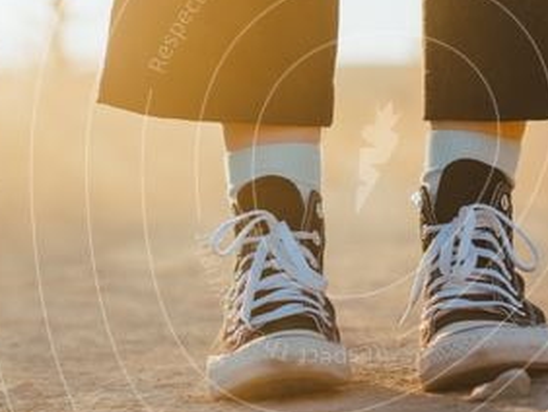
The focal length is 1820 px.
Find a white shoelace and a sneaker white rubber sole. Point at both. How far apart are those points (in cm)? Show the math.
White shoelace: at (471, 263), depth ≈ 134.9 cm
Sneaker white rubber sole: at (278, 366), depth ≈ 130.2 cm
Difference across the image ≈ 15.8 cm
Depth difference = 134.9 - 130.2 = 4.7 cm
Total distance = √(difference across the image² + depth difference²) = √(15.8² + 4.7²) = 16.5 cm
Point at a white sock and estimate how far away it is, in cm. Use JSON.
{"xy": [469, 150], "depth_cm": 137.5}
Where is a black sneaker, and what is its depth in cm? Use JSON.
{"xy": [475, 284], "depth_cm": 134.1}
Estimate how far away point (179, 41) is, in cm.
136.6
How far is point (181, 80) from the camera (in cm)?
136.7
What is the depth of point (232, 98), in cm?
135.5
